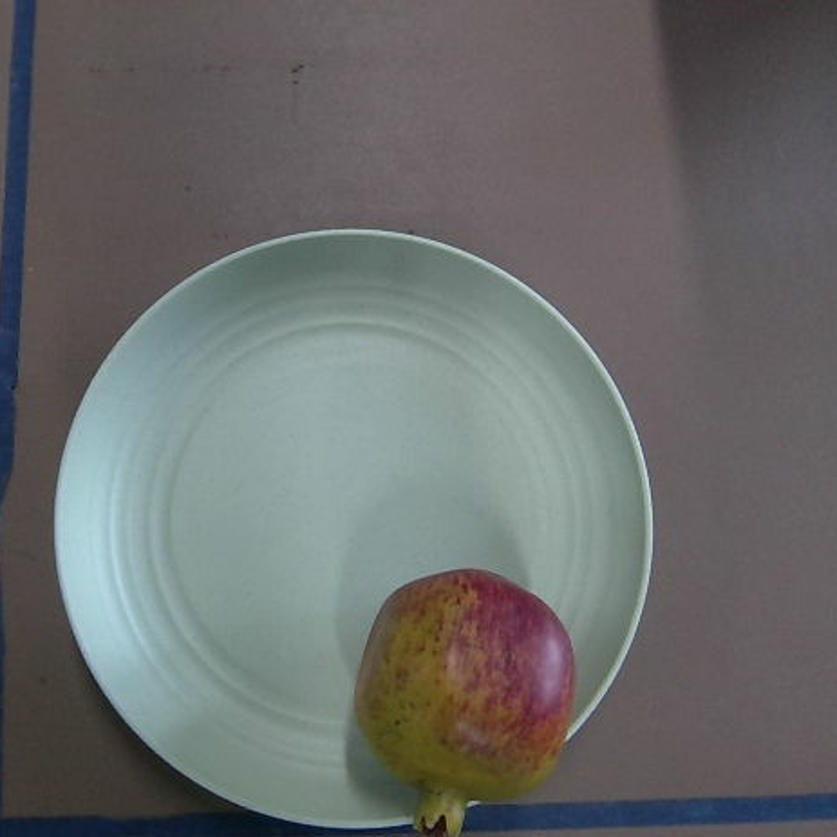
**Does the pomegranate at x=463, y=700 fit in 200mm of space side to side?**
Yes

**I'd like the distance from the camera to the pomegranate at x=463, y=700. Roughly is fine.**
26cm

